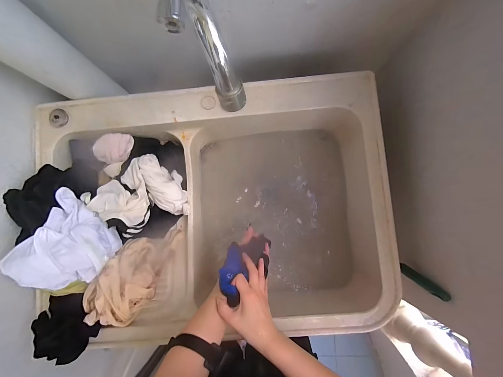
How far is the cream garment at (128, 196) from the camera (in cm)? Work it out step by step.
Edge pixels: (103, 221), (176, 170)
True span: about 21.5 cm
Span in the image = sqrt((176 - 103)^2 + (221 - 170)^2) = 89 px
Focal length: about 230 px
Depth = focal length * true span / span in the image = 230 * 21.5 / 89 = 55.6 cm
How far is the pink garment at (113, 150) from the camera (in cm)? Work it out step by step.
Edge pixels: (92, 146), (133, 146)
True span: about 10.5 cm
Span in the image = 133 - 92 = 41 px
Depth = focal length * true span / span in the image = 230 * 10.5 / 41 = 58.9 cm
